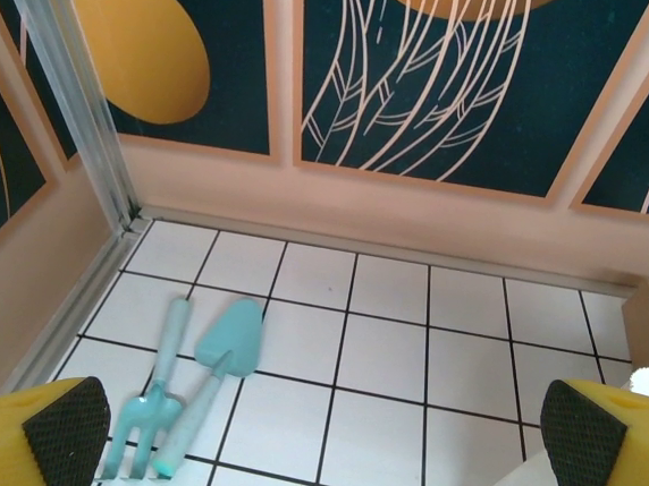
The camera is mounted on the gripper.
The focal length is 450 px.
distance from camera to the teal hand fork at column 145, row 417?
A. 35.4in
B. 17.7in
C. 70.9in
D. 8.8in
B. 17.7in
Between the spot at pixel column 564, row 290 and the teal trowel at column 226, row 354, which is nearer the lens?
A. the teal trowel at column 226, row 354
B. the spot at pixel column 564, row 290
A. the teal trowel at column 226, row 354
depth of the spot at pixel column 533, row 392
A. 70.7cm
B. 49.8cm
B. 49.8cm
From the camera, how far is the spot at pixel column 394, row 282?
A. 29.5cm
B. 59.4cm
B. 59.4cm
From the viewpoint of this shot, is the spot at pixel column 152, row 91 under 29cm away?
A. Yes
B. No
B. No
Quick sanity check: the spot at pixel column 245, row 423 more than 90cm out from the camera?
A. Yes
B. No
B. No
